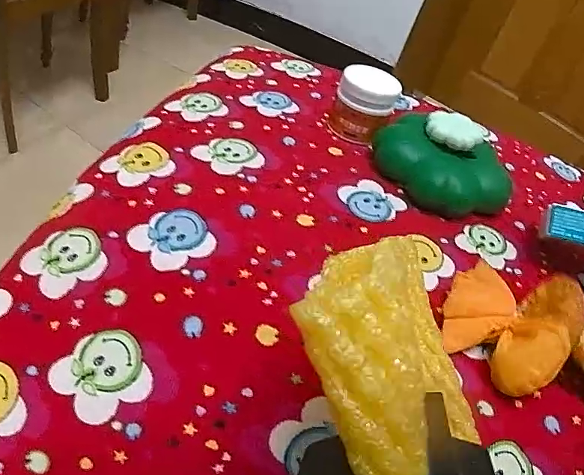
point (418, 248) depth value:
23.8 cm
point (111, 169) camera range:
23.3 cm
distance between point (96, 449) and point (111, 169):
14.6 cm
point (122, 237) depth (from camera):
20.2 cm
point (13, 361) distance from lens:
14.9 cm
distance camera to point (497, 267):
23.9 cm
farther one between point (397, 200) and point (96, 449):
point (397, 200)
